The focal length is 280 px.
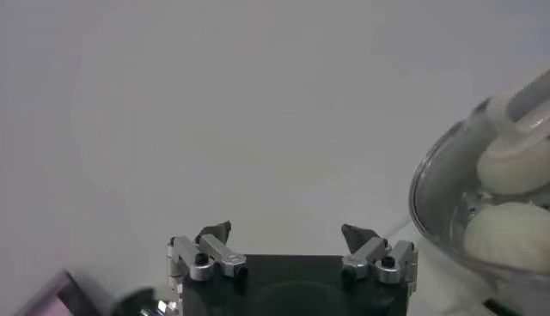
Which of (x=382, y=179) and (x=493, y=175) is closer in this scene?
(x=493, y=175)

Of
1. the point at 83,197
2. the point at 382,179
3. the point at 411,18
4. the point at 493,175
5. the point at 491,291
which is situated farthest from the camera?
the point at 83,197

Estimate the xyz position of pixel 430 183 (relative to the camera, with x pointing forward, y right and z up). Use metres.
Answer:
(0.338, 0.186, -0.029)

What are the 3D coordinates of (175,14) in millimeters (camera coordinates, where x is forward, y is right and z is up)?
(558, -200, 287)

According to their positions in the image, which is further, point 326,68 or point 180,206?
point 180,206

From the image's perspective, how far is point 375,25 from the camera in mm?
546

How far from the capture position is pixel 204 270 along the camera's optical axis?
0.465ft

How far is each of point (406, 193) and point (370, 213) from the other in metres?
0.09

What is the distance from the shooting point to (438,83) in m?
0.56

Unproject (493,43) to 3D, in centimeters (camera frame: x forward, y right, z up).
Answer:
(54.2, 42.2, 22.4)

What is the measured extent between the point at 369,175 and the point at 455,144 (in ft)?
0.88

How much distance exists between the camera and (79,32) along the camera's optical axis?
571mm

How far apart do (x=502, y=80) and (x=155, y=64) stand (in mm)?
700

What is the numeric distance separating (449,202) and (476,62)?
1.242 ft

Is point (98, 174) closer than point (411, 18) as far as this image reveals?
No

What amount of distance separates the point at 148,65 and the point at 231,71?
17.5 cm

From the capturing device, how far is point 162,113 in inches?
23.91

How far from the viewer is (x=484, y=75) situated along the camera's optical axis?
55.6 cm

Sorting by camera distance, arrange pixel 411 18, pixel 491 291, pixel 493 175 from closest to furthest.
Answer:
pixel 491 291 < pixel 493 175 < pixel 411 18

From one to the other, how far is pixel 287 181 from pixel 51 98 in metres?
0.54

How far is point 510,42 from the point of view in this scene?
1.774 feet

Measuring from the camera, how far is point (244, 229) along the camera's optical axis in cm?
66.1

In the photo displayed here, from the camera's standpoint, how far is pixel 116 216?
2.203ft
